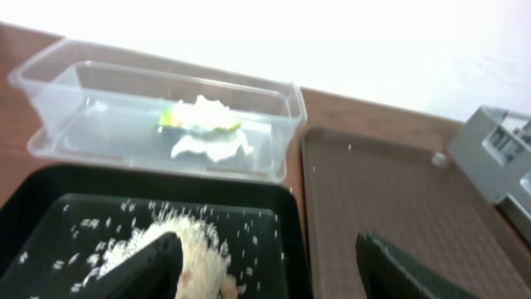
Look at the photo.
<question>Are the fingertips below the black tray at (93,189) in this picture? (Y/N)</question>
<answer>Y.</answer>
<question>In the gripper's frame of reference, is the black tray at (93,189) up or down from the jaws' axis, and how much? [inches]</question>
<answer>Down 3.8 in.</answer>
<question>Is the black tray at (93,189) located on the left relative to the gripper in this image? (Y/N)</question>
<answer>Y.</answer>
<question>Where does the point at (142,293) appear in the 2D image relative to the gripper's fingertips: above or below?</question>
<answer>Below.</answer>
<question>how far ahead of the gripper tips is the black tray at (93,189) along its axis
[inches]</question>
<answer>6.9 in.</answer>
